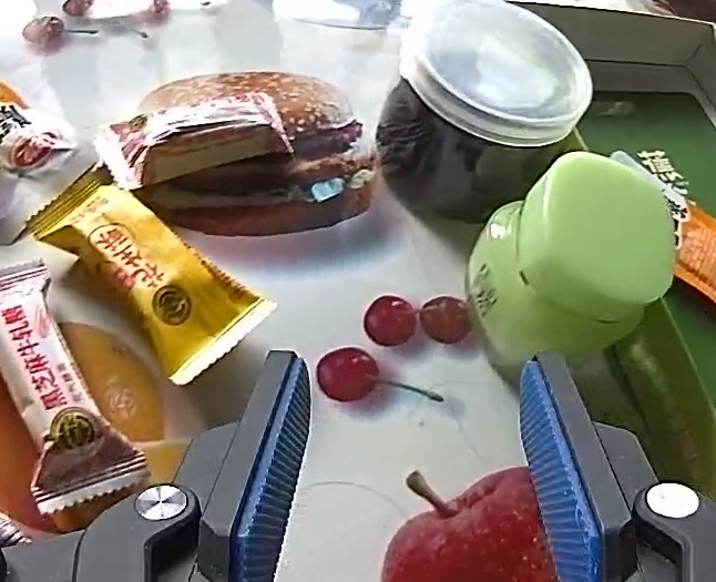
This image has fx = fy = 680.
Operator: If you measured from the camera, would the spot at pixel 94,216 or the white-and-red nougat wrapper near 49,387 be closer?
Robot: the white-and-red nougat wrapper near 49,387
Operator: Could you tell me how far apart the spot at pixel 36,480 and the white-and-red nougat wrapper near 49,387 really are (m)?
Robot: roughly 0.026 m
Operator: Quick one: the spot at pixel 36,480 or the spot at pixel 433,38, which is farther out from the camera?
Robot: the spot at pixel 433,38
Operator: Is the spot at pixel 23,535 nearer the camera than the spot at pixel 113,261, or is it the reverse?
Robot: the spot at pixel 23,535
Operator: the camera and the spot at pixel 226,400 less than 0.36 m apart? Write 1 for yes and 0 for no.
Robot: 1
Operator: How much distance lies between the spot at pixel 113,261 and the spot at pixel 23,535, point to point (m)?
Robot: roughly 0.086 m
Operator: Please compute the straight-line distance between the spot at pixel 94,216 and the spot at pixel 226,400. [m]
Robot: roughly 0.070 m
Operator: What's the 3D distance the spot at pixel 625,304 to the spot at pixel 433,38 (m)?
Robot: roughly 0.111 m
